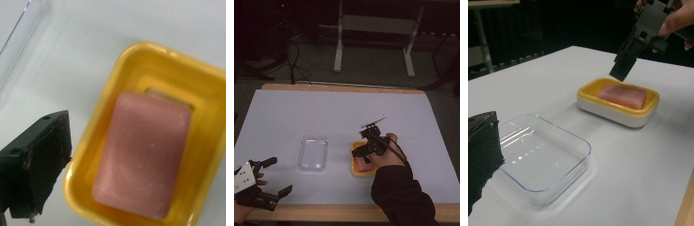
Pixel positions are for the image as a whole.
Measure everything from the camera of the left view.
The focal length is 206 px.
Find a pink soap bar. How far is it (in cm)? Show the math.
Position in the image: (143, 155)
Edge pixels: (105, 143), (179, 163)
Size in the image = √((179 − 105)² + (163 − 143)²) = 77 px
Actual size ≈ 4.9 cm
Distance from the camera = focal length × actual size ÷ size in the image = 206 × 4.9 ÷ 77 = 13.1 cm
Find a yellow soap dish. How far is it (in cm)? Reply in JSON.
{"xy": [217, 94], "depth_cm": 15.2}
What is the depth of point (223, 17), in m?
0.180
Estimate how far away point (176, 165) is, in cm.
13.1
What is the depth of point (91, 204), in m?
0.141
